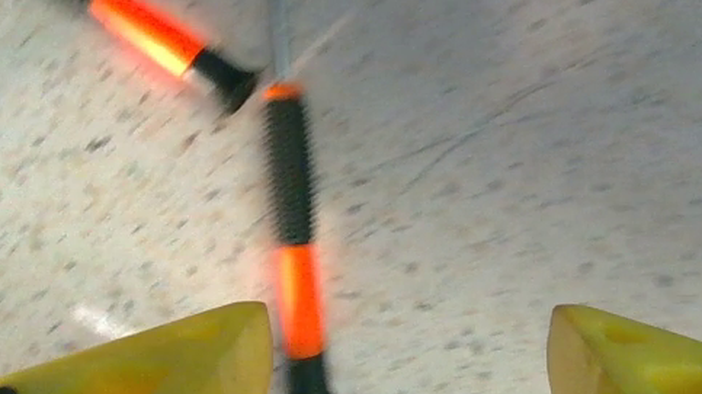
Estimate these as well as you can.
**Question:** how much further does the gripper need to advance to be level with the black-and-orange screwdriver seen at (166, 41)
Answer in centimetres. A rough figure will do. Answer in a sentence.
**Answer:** Counting only the direction the gripper points, the black-and-orange screwdriver seen at (166, 41) is ahead of the jaw tips by 8 centimetres.

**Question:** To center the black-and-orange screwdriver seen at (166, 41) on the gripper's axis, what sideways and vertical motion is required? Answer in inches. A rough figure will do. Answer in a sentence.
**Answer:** To center the black-and-orange screwdriver seen at (166, 41) on the tool axis, the gripper moves 3 inches left and 1 inch up.

